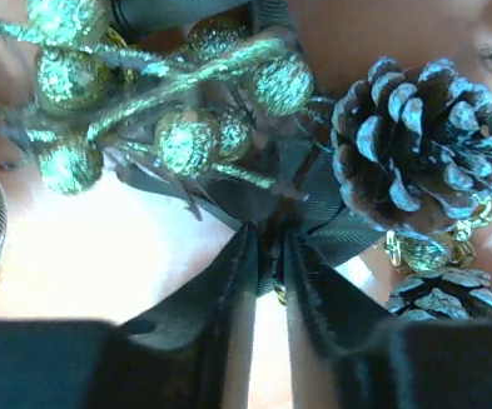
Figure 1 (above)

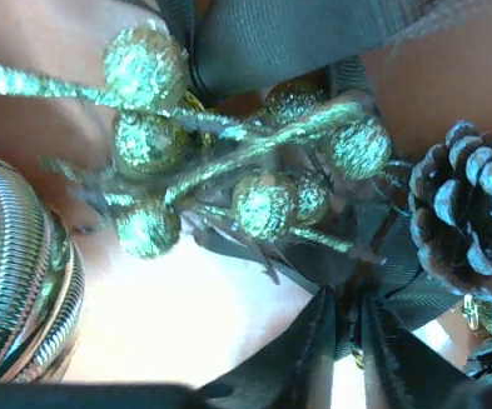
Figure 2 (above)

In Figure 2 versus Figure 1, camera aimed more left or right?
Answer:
Left.
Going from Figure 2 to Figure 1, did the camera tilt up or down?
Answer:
Down.
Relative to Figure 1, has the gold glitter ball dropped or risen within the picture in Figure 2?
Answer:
Dropped.
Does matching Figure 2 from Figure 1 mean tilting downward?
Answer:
No.
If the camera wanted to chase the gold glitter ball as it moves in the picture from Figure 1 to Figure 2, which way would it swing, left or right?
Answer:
Right.
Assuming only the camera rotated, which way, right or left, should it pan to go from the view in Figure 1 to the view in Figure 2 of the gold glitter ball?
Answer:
Left.
